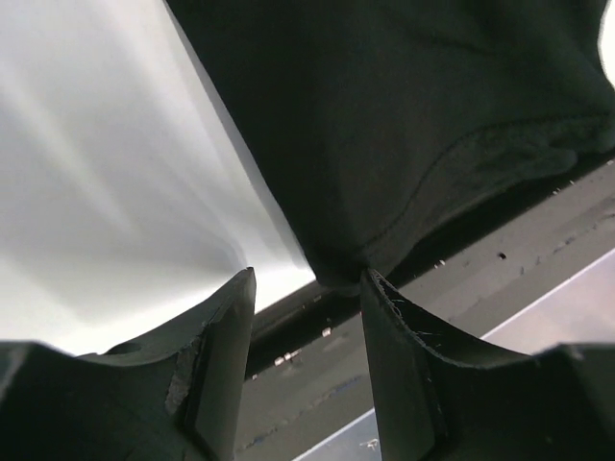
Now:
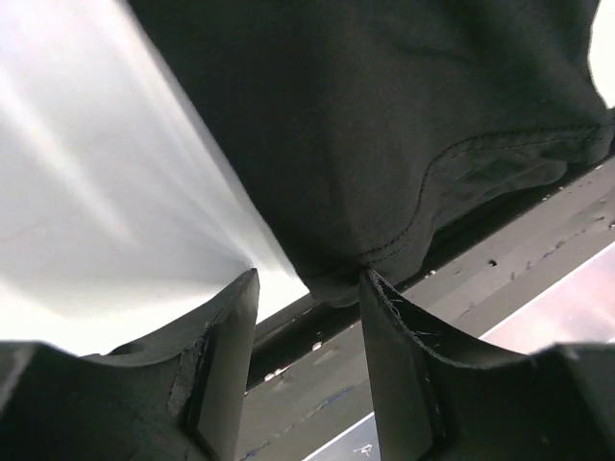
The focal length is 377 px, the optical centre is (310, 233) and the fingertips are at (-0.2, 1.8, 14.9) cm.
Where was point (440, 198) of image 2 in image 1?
[451, 187]
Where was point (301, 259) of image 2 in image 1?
[308, 245]
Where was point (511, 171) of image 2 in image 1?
[521, 160]
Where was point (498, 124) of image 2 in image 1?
[508, 112]
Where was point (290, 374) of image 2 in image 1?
[300, 359]
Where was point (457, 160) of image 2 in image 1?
[468, 150]
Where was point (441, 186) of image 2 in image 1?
[451, 176]
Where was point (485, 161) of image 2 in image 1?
[496, 151]
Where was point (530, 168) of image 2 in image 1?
[540, 157]
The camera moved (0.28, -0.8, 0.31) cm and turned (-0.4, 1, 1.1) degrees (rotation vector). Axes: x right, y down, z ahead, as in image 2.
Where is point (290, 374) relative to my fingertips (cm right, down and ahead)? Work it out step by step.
In image 1: (300, 359)
Lens distortion: small
Corrected for the turn = (300, 359) rotated by (0.4, -1, -1.1) degrees = (296, 356)
Parallax in y = 356 − 374 = -18 px
Pixels from centre = 356 − 233 = 123 px
Depth = (focal length × move down − pixels from centre × move ahead) ÷ parallax = (377 × (-0.8) − 123 × 0.31) ÷ (-18) = (-301.6 − 38.13) ÷ (-18) = -339.73 ÷ (-18) = 18.9 cm
Right of the camera = (x − centre x) × depth ÷ focal length = (290 − 310) × 18.9 ÷ 377 = -1.0 cm
Down from the camera = (y − centre y) × depth ÷ focal length = (374 − 233) × 18.9 ÷ 377 = 7.1 cm
From the fingertips = (right, down, depth) − fingertips = (-1.0, 7.1, 18.9) − (-0.2, 1.8, 14.9) = (-0.8, 5.3, 4.0) cm
Between the fingers? no
